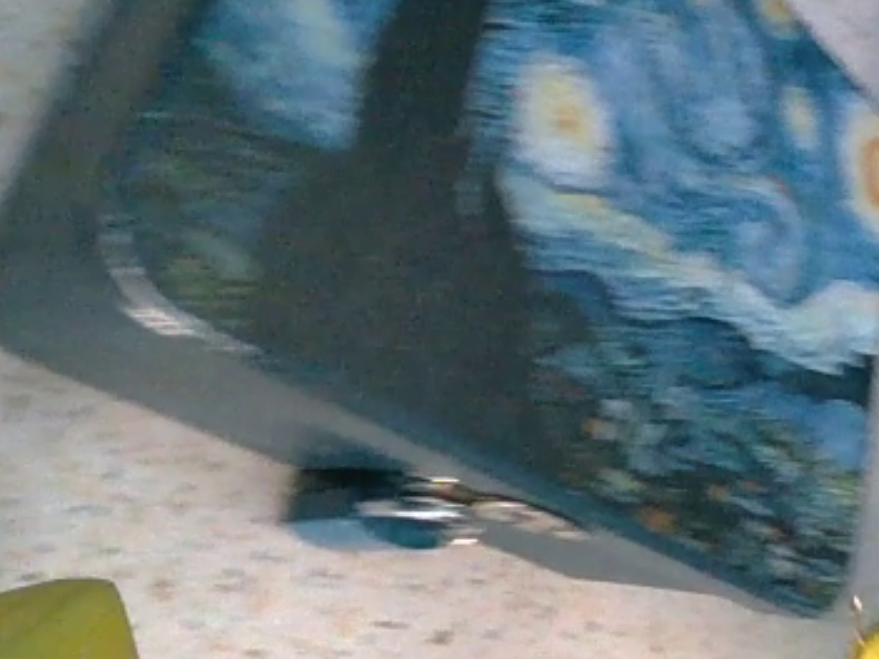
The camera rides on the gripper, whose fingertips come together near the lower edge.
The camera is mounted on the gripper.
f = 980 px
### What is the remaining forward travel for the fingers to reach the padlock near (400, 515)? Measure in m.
0.073 m

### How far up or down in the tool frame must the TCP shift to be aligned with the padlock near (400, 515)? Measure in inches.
down: 1.9 in

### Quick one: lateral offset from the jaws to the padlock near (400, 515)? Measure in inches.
left: 1.4 in

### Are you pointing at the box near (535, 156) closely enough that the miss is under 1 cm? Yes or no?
no

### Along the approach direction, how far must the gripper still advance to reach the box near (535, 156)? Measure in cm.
8.6 cm

